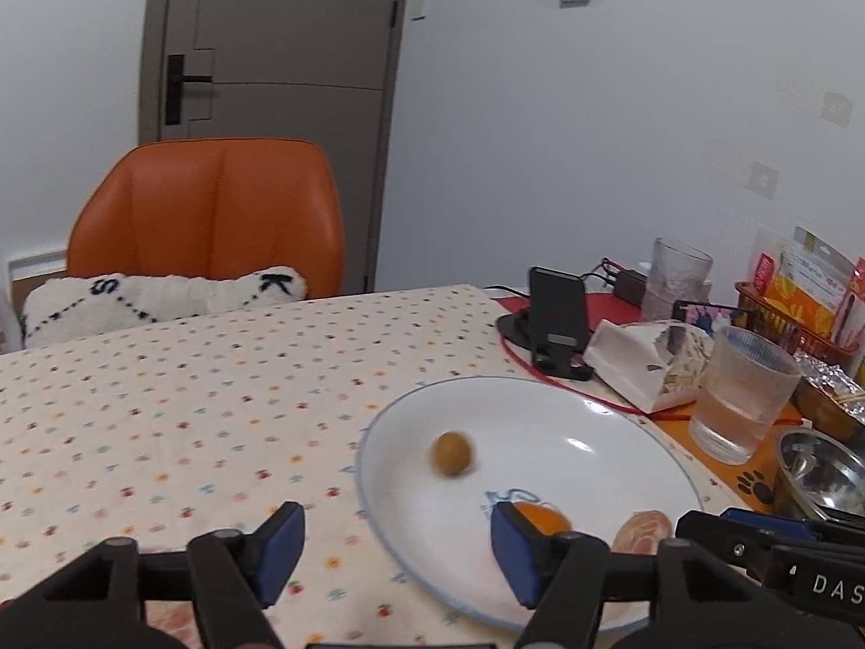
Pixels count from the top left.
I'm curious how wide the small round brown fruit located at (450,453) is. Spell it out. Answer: twenty-six millimetres
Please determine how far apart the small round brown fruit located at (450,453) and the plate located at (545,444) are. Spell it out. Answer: seventy-seven millimetres
